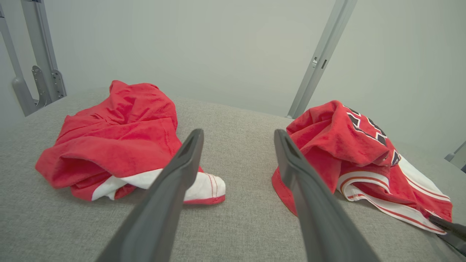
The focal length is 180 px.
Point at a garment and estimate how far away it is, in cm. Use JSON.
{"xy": [347, 148], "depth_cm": 18.8}
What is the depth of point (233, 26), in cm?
61.0
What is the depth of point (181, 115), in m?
0.351
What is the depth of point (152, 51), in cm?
64.8
